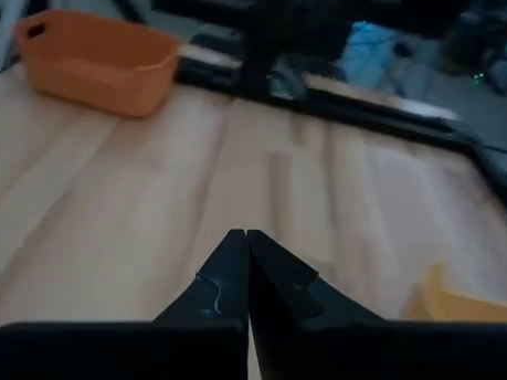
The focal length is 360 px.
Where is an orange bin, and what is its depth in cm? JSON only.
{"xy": [99, 61], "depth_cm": 56.1}
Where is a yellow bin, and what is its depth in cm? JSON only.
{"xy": [475, 312], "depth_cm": 27.5}
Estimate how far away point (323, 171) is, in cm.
46.4
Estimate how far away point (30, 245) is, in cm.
30.0
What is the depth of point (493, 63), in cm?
381.6
